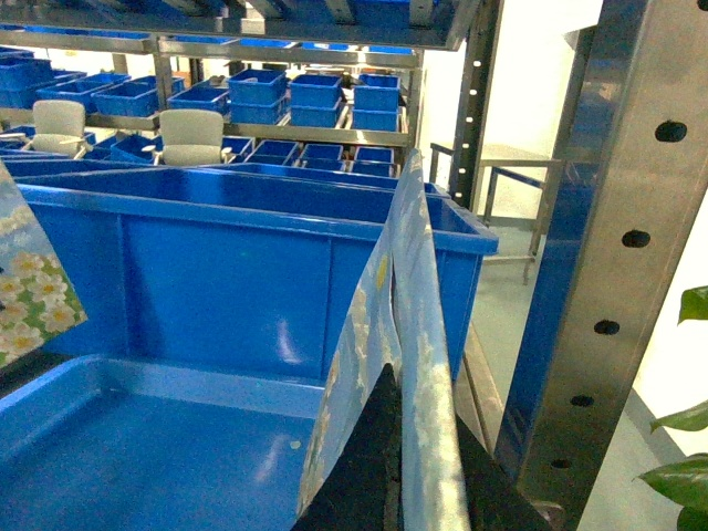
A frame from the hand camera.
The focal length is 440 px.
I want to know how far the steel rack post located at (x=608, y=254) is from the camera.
21.7 cm
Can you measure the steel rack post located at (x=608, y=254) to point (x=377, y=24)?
80.1 cm
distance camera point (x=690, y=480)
89.4 cm
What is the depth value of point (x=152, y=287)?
40.4 cm
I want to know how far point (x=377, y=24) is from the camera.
85.4 cm
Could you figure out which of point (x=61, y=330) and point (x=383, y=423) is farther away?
point (x=61, y=330)
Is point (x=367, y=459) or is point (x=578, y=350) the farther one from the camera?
point (x=578, y=350)
